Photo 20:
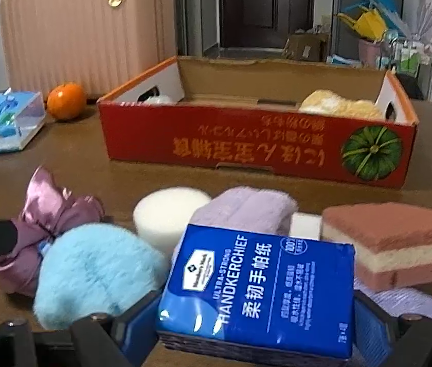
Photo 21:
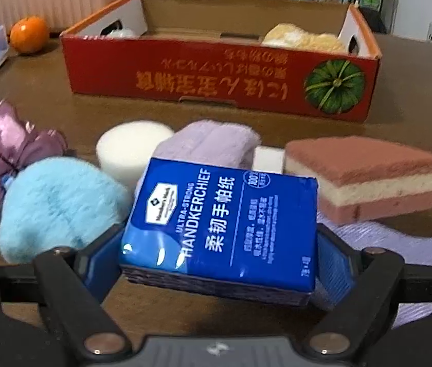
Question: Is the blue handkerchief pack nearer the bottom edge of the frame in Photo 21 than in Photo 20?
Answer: no

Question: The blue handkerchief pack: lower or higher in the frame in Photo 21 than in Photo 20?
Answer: higher

